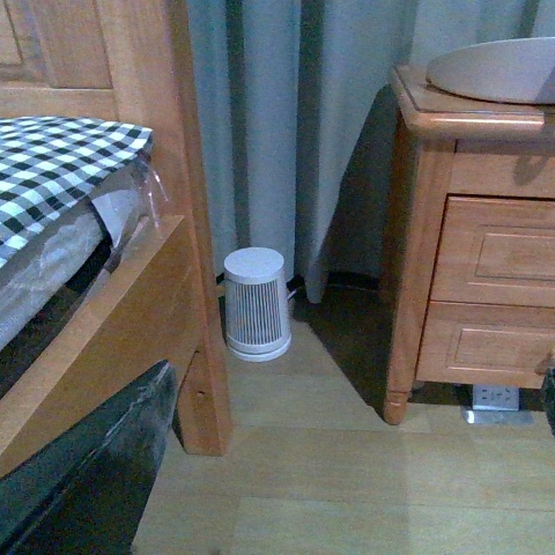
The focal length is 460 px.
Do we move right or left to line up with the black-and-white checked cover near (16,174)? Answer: left
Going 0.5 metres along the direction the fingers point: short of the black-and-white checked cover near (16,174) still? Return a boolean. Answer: false
